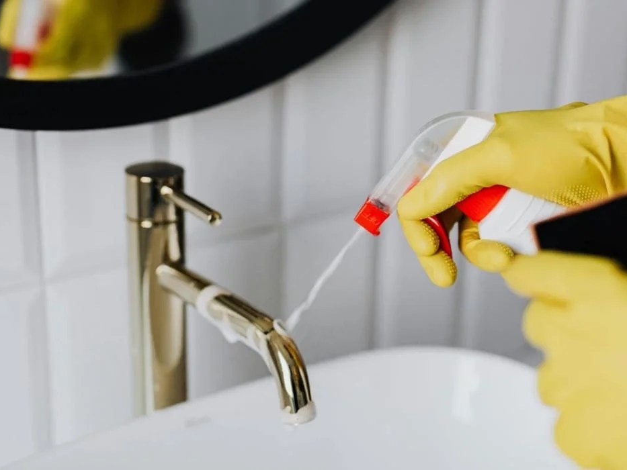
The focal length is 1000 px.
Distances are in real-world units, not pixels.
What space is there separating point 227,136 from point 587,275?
38 centimetres

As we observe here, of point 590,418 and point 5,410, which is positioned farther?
point 5,410

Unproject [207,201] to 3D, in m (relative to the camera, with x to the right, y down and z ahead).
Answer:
(-0.08, -0.02, 0.73)

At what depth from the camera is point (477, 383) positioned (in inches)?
27.3

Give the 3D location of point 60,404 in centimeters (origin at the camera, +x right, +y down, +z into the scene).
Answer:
(-18, 12, 71)

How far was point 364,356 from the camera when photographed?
693 millimetres

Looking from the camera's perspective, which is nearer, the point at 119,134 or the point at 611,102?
the point at 611,102

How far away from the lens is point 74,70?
625 mm

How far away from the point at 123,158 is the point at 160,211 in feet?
0.29

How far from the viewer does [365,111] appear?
0.80 metres

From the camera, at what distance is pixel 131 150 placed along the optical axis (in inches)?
26.9

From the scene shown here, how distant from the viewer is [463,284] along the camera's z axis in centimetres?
91

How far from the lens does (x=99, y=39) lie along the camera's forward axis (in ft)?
2.08

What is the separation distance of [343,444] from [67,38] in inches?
12.6

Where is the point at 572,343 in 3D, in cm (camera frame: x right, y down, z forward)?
(11, 5, 42)

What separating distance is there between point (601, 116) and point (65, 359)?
392mm

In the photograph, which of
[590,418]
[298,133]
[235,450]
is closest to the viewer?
[590,418]

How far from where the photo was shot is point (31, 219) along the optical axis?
65 cm

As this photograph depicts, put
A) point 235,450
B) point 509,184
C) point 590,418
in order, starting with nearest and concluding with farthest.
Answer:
point 590,418, point 509,184, point 235,450

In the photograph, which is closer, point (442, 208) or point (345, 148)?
point (442, 208)

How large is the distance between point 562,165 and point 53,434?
41 cm

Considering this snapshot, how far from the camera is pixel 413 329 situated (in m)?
0.88

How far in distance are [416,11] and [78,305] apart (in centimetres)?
35
